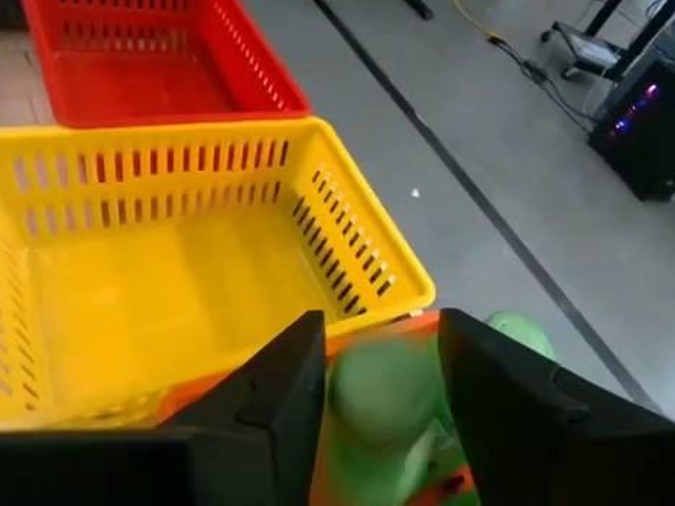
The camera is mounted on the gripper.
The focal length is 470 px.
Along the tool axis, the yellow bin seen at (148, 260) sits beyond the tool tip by 10.4 centimeters.
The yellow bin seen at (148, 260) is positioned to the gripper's left.
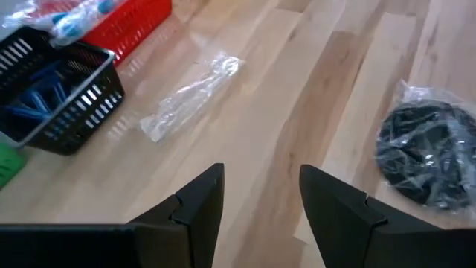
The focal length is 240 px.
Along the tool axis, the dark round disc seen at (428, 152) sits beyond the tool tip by 6.3 centimeters.
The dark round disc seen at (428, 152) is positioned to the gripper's right.
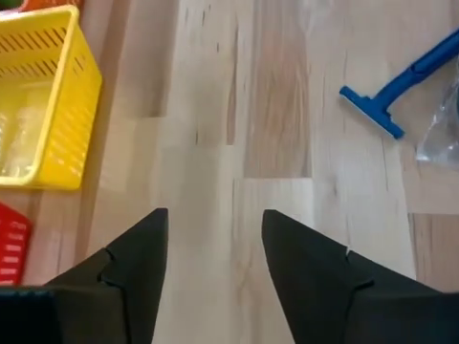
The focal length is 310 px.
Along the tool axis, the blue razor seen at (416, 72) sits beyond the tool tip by 7.2 centimeters.
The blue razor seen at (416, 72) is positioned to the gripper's right.
